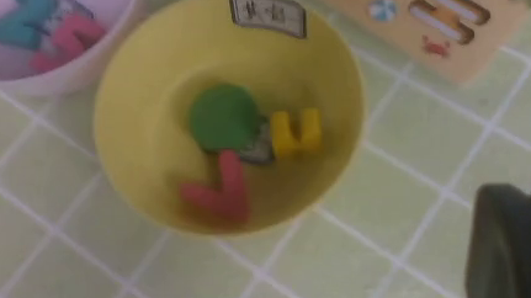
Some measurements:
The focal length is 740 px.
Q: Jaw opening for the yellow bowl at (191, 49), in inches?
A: 4.7 in.
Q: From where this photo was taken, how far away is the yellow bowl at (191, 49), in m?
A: 0.368 m.
